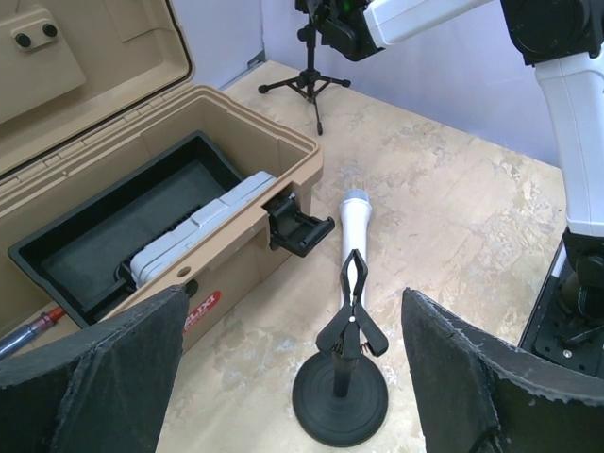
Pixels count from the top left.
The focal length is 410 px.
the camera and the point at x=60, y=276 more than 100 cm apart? no
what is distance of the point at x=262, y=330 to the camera about 52.2 cm
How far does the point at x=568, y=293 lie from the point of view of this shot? about 48.9 cm
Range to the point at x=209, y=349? about 50.9 cm
